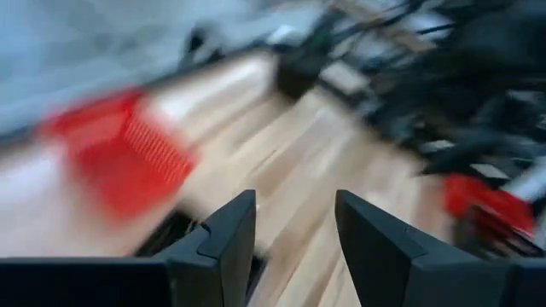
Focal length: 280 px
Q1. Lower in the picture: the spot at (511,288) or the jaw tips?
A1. the spot at (511,288)

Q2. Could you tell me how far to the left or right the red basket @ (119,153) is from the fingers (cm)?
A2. 22.6 to the left

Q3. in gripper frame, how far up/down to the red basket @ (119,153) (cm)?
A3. 7.2 down

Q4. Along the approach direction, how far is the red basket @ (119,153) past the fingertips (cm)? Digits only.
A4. 26.2

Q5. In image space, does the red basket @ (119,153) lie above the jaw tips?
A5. yes

